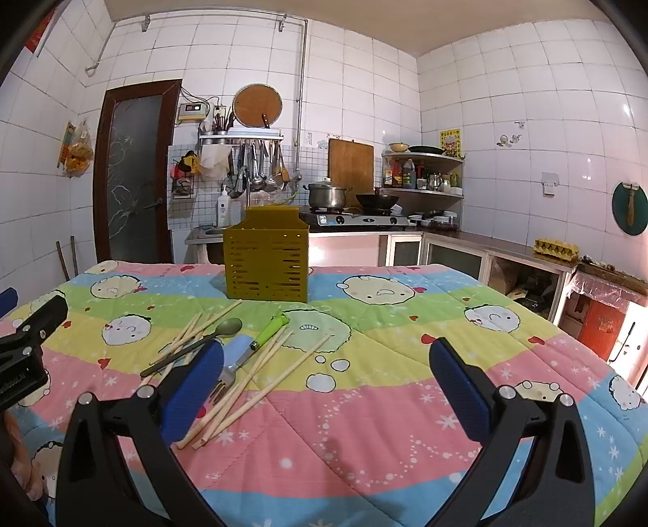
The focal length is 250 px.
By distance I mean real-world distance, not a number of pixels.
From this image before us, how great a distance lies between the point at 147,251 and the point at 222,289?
1.478 meters

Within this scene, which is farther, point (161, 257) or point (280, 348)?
point (161, 257)

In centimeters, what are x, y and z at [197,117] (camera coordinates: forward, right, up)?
(133.7, -88.3, 102.4)

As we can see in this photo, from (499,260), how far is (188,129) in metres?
2.201

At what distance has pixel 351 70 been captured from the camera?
1.744 m

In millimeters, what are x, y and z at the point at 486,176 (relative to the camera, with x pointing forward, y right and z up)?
(1674, 1346, 747)

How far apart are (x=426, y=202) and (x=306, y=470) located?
7.990 feet

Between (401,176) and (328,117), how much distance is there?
82.8 cm

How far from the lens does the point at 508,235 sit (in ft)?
5.145

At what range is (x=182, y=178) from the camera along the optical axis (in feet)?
4.398

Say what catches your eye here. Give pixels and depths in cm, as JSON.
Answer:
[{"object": "striped cartoon quilt", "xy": [385, 389], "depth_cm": 22.3}, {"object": "blue-handled fork", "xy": [233, 361], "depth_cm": 25.6}, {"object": "yellow wall poster", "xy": [450, 143], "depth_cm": 192.5}, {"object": "grey-green spoon", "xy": [229, 327], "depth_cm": 31.8}, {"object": "wooden chopsticks", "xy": [250, 372], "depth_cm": 24.5}]

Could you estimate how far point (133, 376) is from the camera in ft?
0.648

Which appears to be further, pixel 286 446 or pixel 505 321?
pixel 505 321

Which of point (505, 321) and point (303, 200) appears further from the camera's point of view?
point (303, 200)

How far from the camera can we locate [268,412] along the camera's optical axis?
0.633ft

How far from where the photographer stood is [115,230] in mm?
1316

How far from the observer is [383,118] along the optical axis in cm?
200.3

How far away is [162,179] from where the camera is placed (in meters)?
1.392
